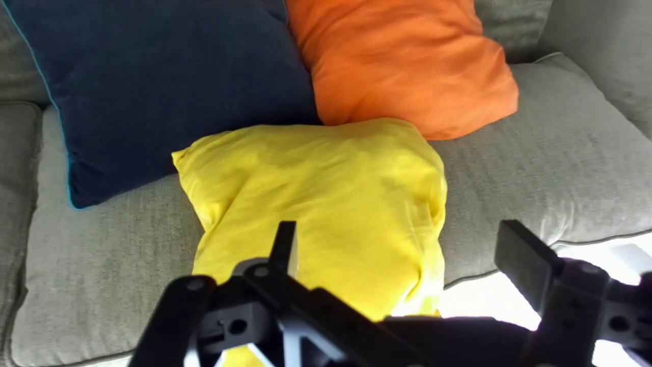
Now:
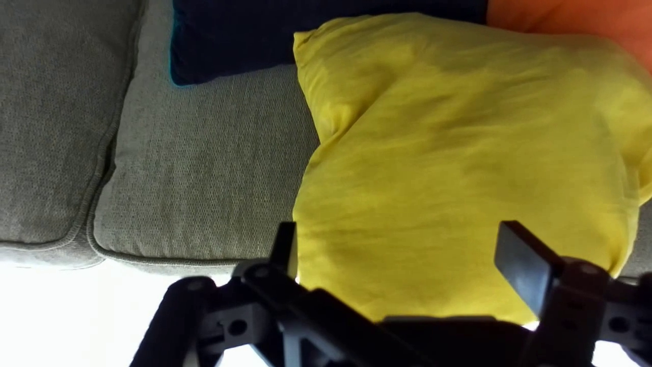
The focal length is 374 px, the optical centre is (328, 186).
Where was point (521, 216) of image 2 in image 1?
[346, 257]
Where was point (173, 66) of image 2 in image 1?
[72, 194]
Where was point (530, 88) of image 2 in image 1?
[336, 169]
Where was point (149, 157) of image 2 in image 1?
[60, 275]
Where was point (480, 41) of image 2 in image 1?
[303, 141]
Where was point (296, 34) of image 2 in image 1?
[173, 154]
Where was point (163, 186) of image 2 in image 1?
[76, 297]
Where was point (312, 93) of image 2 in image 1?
[192, 196]
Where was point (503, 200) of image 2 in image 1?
[332, 248]
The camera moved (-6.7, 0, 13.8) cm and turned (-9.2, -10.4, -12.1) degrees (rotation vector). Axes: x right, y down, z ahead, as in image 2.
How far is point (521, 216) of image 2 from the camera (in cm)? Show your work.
In image 1: (346, 257)
Lens distortion: small
Without the rotation = (346, 257) rotated by (9.2, 10.4, 12.1) degrees = (405, 207)
Parallax in x = 405 - 521 = -116 px
Pixels from centre = 405 - 328 = 77 px
Depth = (focal length * move right - pixels from centre * move ahead) / parallax = (374 * (-6.7) - 77 * 13.8) / (-116) = (-2505.8 - 1062.6) / (-116) = -3568.4 / (-116) = 30.8 cm
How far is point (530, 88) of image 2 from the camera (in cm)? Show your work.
In image 1: (336, 169)
Lens distortion: small
Without the rotation = (336, 169) rotated by (9.2, 10.4, 12.1) degrees = (416, 117)
Parallax in x = 416 - 530 = -114 px
Pixels from centre = 416 - 328 = 88 px
Depth = (focal length * move right - pixels from centre * move ahead) / parallax = (374 * (-6.7) - 88 * 13.8) / (-114) = (-2505.8 - 1214.4) / (-114) = -3720.2 / (-114) = 32.6 cm
